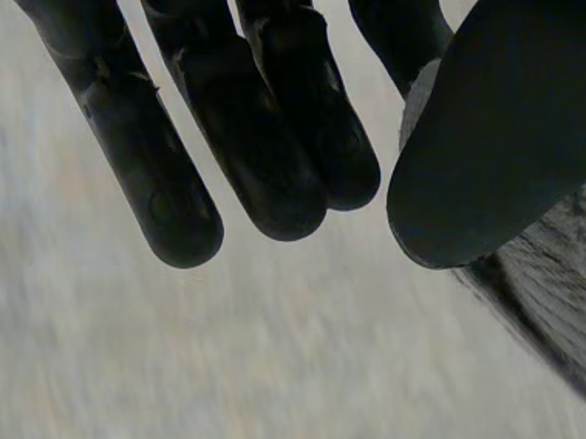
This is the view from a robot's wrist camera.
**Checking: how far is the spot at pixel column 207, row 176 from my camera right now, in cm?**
I'd estimate 59.3 centimeters.

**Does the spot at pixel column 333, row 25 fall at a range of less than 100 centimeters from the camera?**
Yes.

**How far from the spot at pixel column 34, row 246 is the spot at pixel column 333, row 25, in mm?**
That's roughly 352 millimeters.

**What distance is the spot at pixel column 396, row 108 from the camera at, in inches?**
Somewhere near 23.7 inches.

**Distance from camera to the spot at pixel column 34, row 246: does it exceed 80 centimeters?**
No.

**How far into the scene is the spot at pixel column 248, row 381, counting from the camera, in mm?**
About 574 millimeters from the camera.

